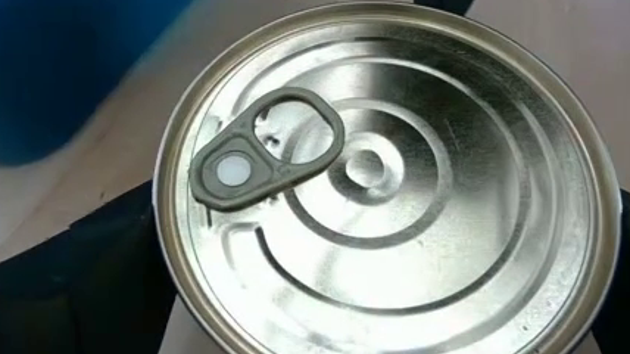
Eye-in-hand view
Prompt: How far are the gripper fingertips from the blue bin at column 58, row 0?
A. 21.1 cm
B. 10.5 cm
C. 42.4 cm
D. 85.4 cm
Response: B

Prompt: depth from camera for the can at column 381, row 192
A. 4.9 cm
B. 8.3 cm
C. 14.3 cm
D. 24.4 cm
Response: B

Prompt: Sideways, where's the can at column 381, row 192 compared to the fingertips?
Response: Right: 0.2 cm.

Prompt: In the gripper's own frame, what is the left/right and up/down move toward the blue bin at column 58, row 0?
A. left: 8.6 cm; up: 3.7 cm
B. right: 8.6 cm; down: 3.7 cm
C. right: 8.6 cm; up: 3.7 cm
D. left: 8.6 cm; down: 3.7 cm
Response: A

